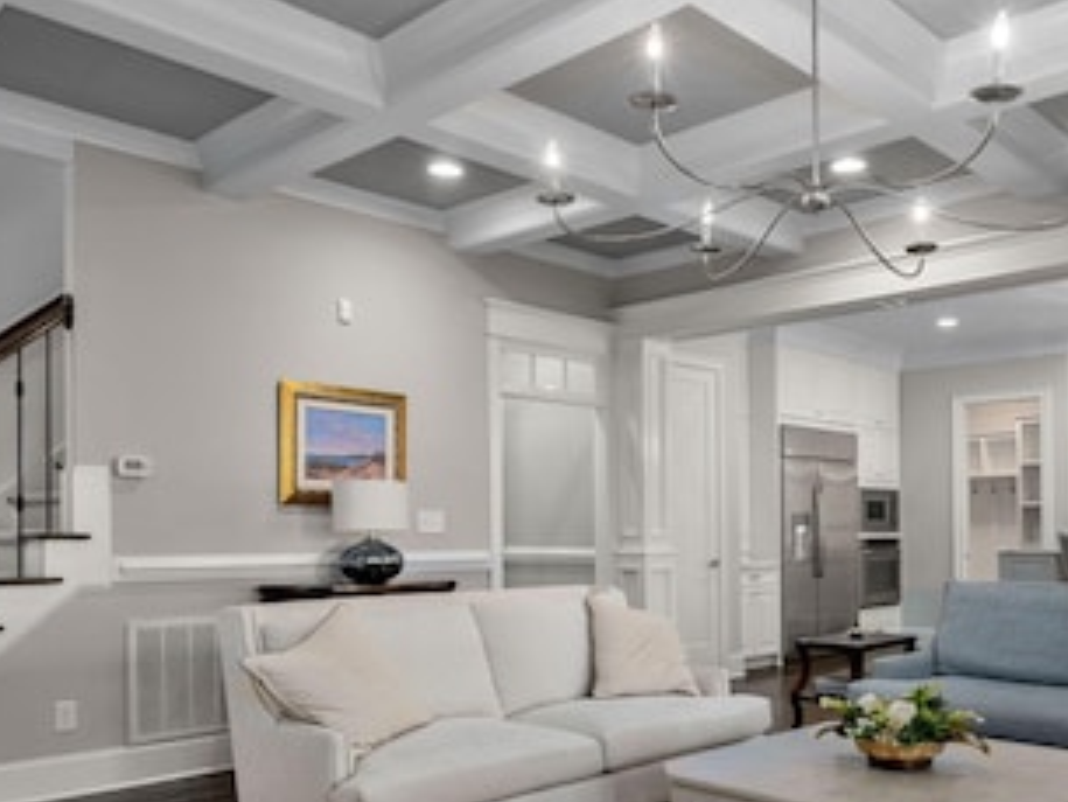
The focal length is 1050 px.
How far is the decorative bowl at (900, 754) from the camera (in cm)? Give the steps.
Endpoints: (856, 746), (944, 749)
Actual size: about 24.7 cm
Size in pixels = sqrt((944 - 856)^2 + (749 - 746)^2) = 88 px
Distance from the camera = focal length * actual size / size in pixels = 1050 * 24.7 / 88 = 294.7 cm
